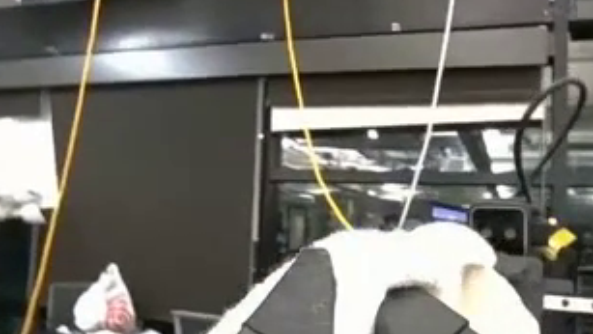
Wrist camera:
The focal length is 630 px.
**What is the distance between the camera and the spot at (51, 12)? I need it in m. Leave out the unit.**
3.90

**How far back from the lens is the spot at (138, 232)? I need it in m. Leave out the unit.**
3.59

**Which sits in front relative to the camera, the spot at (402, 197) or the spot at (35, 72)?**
spot at (402, 197)

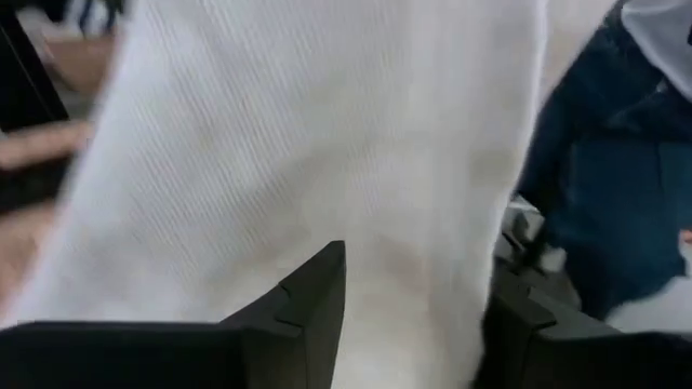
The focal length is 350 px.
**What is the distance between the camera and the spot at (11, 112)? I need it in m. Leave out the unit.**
0.62

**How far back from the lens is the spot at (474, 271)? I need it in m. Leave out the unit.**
0.08

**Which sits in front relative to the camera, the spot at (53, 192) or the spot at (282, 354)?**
spot at (282, 354)

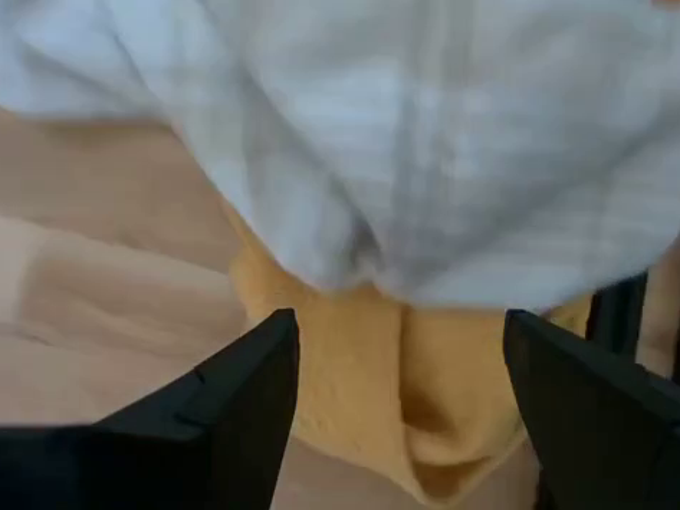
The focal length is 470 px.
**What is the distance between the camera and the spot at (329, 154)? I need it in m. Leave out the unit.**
0.12

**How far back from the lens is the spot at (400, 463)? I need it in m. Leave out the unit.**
0.15

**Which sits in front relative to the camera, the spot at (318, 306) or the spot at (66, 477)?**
spot at (66, 477)

